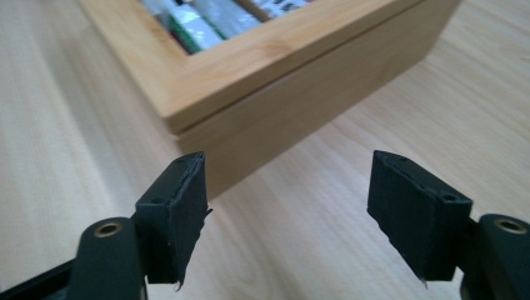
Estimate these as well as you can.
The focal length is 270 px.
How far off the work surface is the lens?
It's 167 mm up.
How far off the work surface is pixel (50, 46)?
It's 0 mm up.
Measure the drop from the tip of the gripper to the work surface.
The drop is 67 mm.
